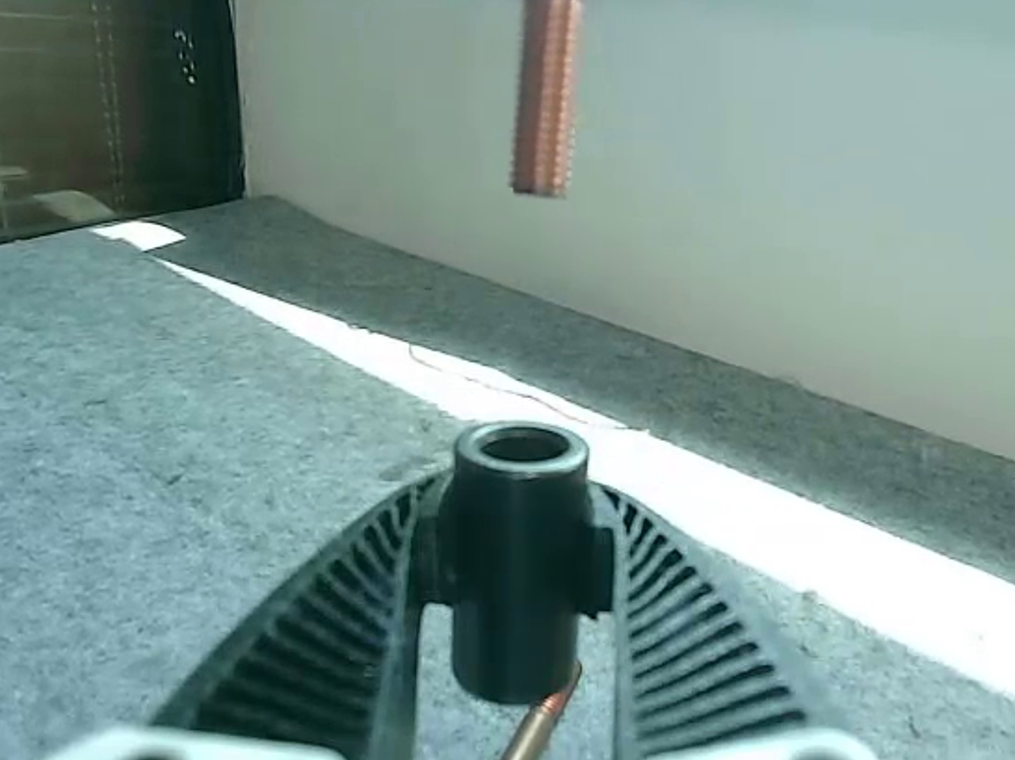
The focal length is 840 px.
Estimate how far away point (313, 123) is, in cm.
69.7
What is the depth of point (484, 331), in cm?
54.3
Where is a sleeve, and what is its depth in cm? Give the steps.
Position in the image: (510, 562)
Edge pixels: (517, 705), (527, 423)
Span in pixels = √((527 − 517)² + (705 − 423)²) = 282 px
Real span ≈ 4.0 cm
Distance = focal length × real span ÷ span in pixels = 840 × 4.0 ÷ 282 = 11.9 cm
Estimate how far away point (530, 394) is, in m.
0.471
